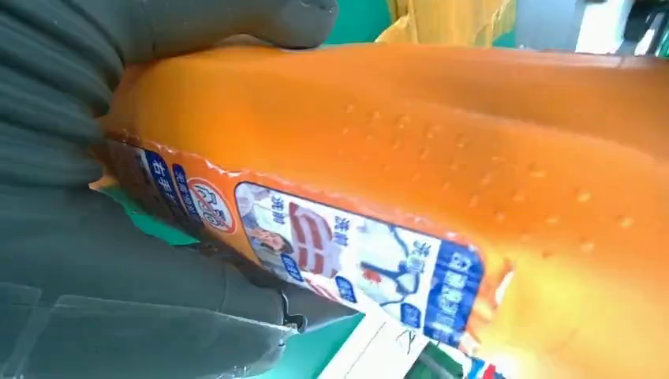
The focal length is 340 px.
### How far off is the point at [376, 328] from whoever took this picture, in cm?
78.6

